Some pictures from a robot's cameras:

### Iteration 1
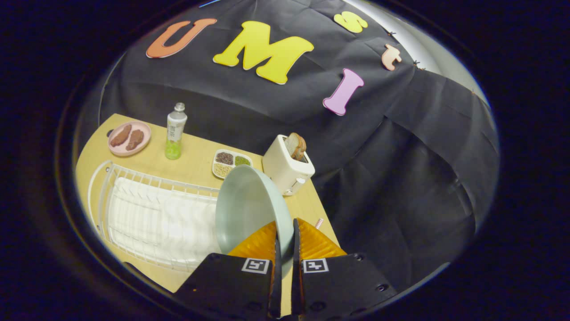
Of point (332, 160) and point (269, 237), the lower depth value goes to point (269, 237).
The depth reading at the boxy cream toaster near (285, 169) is 0.48 meters.
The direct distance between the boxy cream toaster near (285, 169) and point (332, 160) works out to 0.55 meters.

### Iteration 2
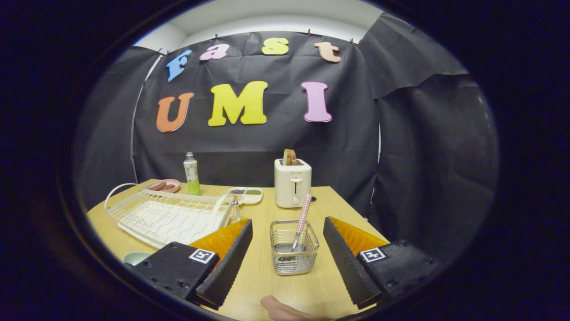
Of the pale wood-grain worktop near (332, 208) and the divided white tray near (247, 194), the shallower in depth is the pale wood-grain worktop.
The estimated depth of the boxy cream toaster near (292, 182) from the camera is 0.47 meters.
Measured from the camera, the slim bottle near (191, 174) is 0.50 meters away.

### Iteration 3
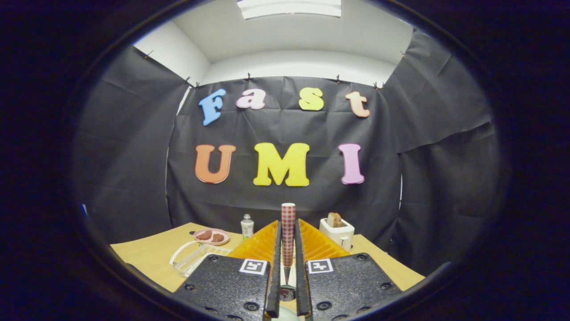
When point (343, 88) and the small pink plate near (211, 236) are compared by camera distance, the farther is point (343, 88).
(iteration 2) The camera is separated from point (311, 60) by 0.69 meters.
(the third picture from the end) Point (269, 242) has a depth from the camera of 0.10 meters.
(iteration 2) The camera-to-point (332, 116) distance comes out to 0.75 meters.
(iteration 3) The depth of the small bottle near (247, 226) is 0.59 meters.
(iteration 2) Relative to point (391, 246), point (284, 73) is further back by 0.64 meters.
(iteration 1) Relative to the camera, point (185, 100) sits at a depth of 0.43 meters.
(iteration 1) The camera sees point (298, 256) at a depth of 0.08 meters.
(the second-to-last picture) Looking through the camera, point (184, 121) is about 0.67 meters away.
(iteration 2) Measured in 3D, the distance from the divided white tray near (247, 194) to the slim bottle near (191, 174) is 0.27 meters.
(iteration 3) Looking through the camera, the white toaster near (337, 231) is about 0.51 meters away.
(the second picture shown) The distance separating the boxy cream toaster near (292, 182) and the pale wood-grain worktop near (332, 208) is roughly 0.19 meters.
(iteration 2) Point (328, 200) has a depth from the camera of 0.59 meters.
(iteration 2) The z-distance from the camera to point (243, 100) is 0.70 meters.
